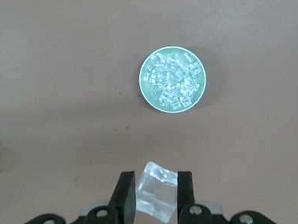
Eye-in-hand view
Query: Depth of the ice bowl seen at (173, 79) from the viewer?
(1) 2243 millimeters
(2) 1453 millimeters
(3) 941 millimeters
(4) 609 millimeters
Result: 4
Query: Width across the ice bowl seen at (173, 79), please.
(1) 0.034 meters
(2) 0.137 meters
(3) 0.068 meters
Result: 2
